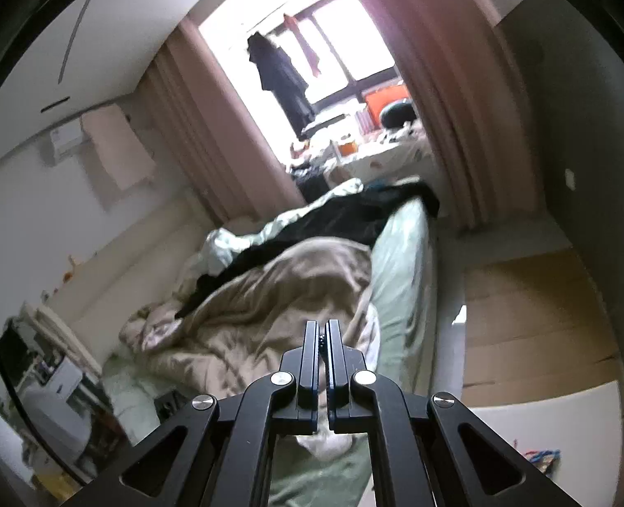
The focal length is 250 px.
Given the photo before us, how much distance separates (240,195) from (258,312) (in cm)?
148.2

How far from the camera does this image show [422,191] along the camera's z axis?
3.616 feet

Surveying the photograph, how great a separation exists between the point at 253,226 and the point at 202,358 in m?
1.364

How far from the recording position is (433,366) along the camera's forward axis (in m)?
0.820

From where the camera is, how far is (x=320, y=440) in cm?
36.5

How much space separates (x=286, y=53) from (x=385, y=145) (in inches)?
47.01

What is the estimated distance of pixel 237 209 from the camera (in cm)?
209.4

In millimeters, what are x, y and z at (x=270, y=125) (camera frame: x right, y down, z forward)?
(-349, -1073, 1918)

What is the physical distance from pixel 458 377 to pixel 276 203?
5.325 ft

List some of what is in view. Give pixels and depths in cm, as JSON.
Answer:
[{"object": "wooden floor", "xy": [530, 314], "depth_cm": 71.4}, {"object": "beige blanket", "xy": [283, 294], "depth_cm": 68.5}]

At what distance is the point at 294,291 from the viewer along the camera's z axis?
2.194ft

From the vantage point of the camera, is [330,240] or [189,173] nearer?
[330,240]

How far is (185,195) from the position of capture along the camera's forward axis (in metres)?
2.133

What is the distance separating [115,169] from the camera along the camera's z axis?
1489 mm

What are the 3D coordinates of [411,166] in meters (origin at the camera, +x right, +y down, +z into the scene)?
(0.604, -0.543, 1.410)

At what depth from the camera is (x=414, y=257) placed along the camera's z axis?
2.513ft

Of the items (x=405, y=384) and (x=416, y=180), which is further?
(x=416, y=180)

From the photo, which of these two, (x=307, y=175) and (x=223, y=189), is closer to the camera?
(x=307, y=175)
